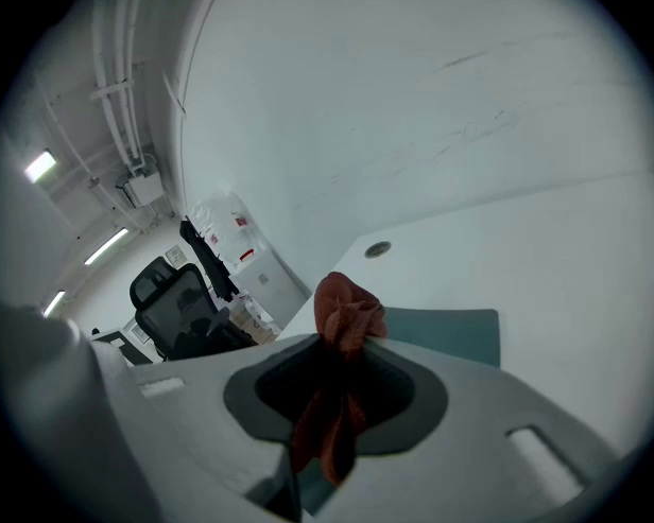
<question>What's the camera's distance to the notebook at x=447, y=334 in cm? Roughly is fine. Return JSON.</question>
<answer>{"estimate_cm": 12}</answer>
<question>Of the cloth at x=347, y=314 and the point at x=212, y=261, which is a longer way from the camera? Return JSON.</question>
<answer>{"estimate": "point at x=212, y=261"}</answer>
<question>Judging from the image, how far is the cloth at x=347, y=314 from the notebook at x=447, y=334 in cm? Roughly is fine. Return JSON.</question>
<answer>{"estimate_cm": 11}</answer>
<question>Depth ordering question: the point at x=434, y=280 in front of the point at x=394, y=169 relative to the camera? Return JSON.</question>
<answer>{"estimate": true}</answer>
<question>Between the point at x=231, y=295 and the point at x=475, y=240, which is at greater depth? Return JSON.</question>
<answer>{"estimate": "point at x=231, y=295"}</answer>
